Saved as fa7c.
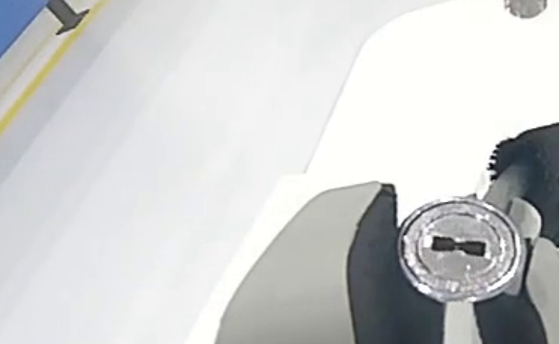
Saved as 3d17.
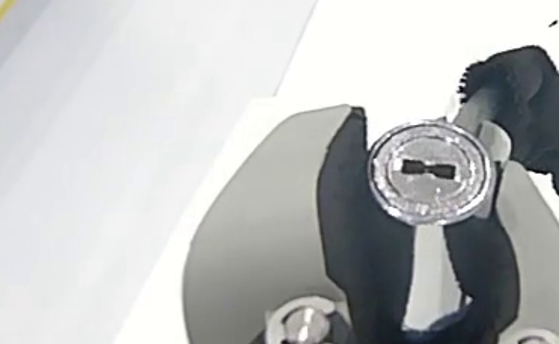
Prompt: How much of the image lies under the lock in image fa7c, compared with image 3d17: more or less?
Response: less

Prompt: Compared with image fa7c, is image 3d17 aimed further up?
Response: no

